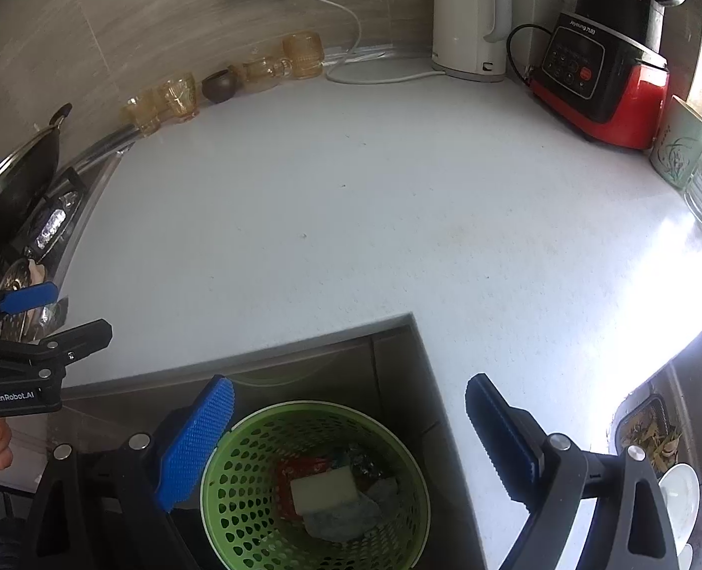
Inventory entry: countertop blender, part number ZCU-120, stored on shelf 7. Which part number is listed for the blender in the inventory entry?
ZCU-120

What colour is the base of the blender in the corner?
Red and black

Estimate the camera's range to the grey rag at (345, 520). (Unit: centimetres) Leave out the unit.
37.8

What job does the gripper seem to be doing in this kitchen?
It seems to be clearing the counter and dropping rubbish into a basket.

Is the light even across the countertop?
No, there's bright glare on the right

